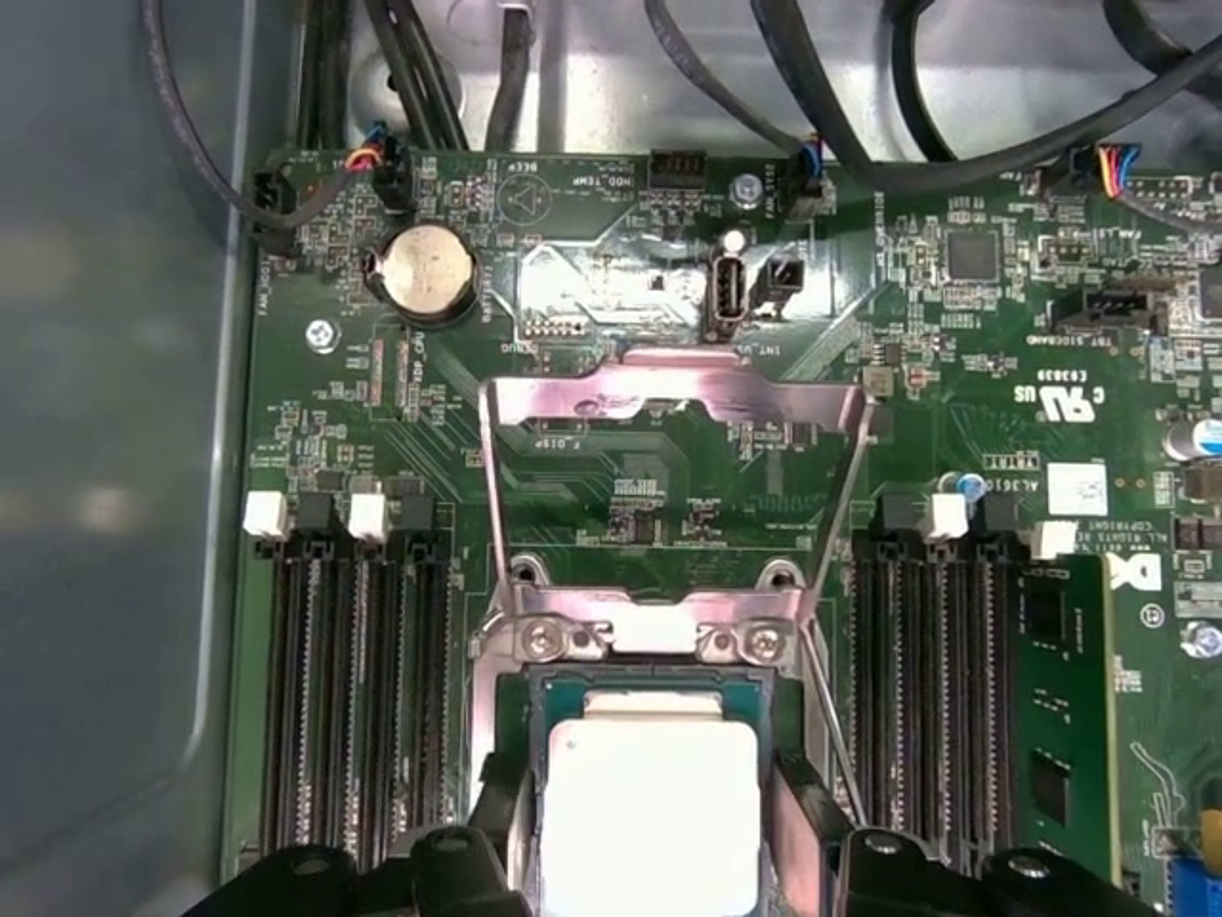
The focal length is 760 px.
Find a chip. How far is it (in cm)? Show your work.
Position in the image: (969, 249)
Edge pixels: (948, 255), (997, 255)
Span in pixels = 997 - 948 = 49 px
Actual span: about 1.1 cm
Distance = focal length * actual span / span in pixels = 760 * 1.1 / 49 = 17.1 cm
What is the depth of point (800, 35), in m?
0.12
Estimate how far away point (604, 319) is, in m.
0.17
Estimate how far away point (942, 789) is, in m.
0.16
